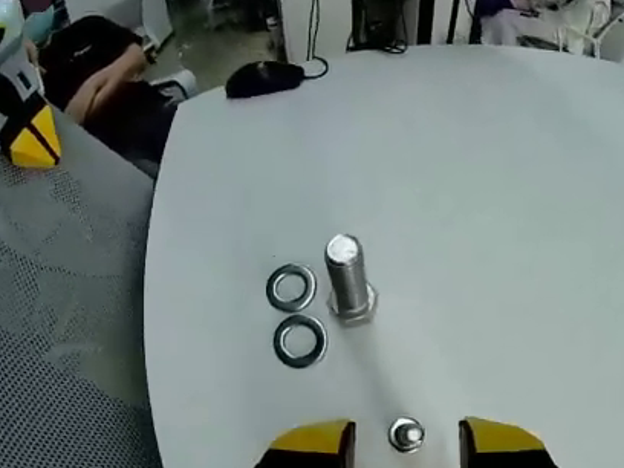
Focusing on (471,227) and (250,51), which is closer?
(471,227)

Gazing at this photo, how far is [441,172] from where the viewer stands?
0.877ft

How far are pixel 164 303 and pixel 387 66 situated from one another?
40.1 cm

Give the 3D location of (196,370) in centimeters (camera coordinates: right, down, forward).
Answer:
(-8.5, 9.0, 20.3)

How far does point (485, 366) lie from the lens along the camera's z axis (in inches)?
6.51

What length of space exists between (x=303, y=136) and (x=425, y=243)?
0.176 metres

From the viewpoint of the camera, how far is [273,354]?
200 mm

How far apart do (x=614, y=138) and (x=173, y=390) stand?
552mm

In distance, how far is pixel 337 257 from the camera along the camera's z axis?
0.152 meters

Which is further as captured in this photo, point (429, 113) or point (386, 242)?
point (429, 113)

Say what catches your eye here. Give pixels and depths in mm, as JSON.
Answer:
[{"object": "tall threaded stud", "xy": [346, 279], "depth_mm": 161}, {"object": "white table", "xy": [572, 221], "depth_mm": 214}, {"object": "small bolt", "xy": [407, 438], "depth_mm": 151}]

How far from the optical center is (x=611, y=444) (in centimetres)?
10.6

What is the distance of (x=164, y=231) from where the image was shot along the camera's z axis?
0.289 metres

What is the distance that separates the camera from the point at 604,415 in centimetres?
12.0

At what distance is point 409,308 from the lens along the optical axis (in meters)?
0.200

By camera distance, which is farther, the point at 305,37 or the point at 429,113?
the point at 305,37

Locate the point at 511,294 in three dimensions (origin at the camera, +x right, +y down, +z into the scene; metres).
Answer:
(0.136, 0.039, 0.189)

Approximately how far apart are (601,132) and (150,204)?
0.561 m
